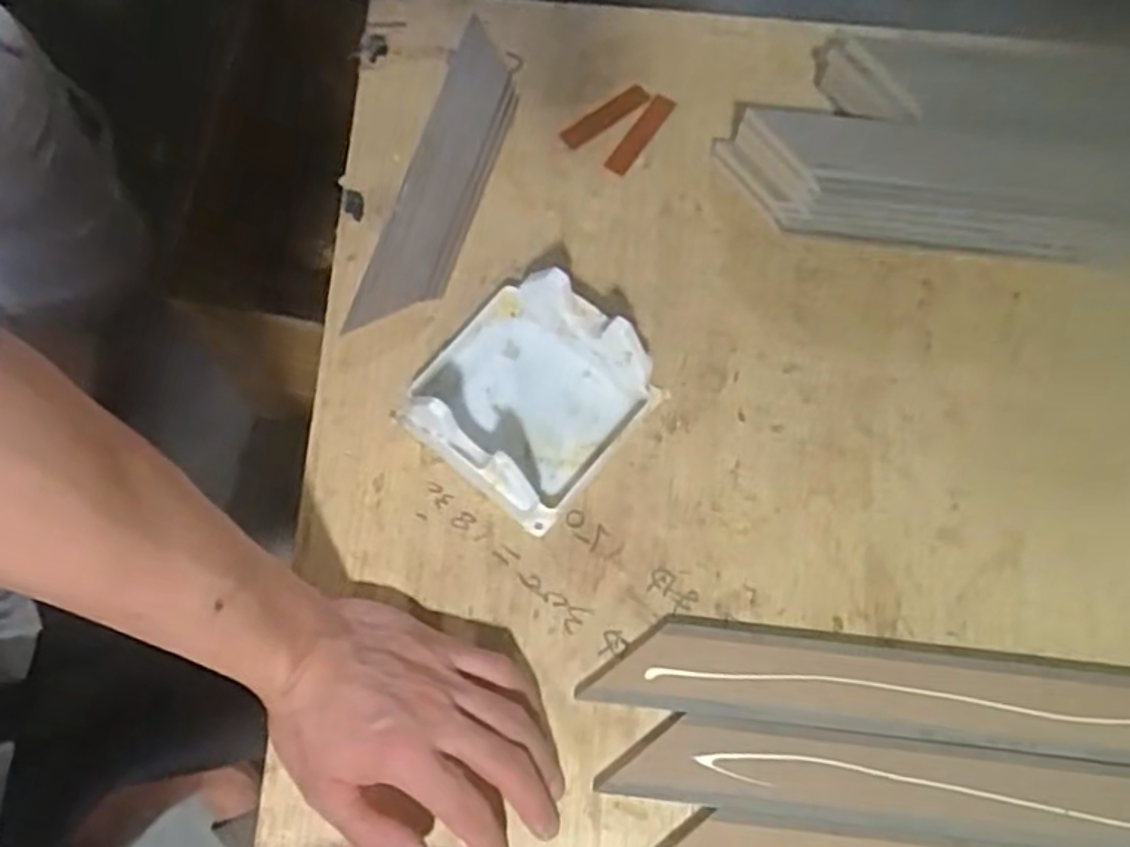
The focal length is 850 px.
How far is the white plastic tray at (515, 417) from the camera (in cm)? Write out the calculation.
Edge pixels: (624, 316), (477, 488)
Real size: about 12.0 cm
Apparent size = sqrt((624 - 477)^2 + (488 - 316)^2) = 226 px
Distance = focal length * real size / apparent size = 850 * 12.0 / 226 = 45.1 cm
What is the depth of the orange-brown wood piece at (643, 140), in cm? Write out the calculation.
Edge pixels: (667, 98), (612, 173)
Real size: about 5.7 cm
Apparent size = sqrt((667 - 612)^2 + (173 - 98)^2) = 93 px
Distance = focal length * real size / apparent size = 850 * 5.7 / 93 = 52.1 cm
